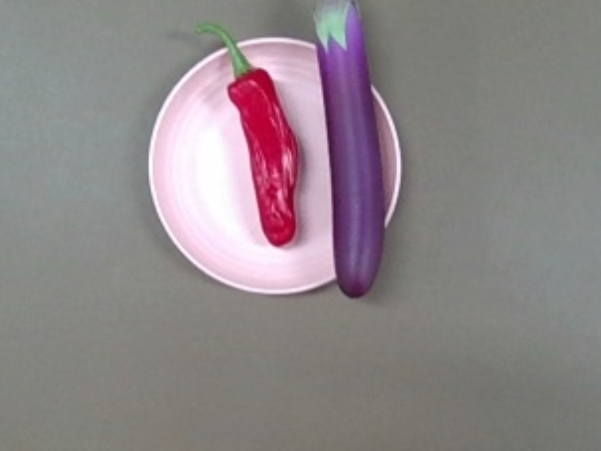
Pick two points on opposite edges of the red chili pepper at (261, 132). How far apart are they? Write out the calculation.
True span ≈ 15.8 cm
Edges: (229, 34), (295, 232)
Apparent span = √((295 - 229)² + (232 - 34)²) = 209 px
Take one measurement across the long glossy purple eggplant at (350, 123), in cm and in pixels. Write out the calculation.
True span ≈ 3.7 cm
Edges: (327, 125), (376, 121)
Apparent span = √((376 - 327)² + (125 - 121)²) = 49 px
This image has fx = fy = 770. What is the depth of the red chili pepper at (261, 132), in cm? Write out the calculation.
Distance from the camera = focal length × true span / apparent span = 770 × 15.8 / 209 = 58.2 cm
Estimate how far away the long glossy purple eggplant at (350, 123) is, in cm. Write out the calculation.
Distance from the camera = focal length × true span / apparent span = 770 × 3.7 / 49 = 58.1 cm
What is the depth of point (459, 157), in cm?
63.6
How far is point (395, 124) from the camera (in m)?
0.630
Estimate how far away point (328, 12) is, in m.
0.554
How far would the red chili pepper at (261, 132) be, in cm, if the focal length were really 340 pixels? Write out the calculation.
Distance from the camera = focal length × true span / apparent span = 340 × 15.8 / 209 = 25.7 cm
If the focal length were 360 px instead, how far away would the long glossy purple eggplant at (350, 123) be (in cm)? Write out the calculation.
Distance from the camera = focal length × true span / apparent span = 360 × 3.7 / 49 = 27.2 cm
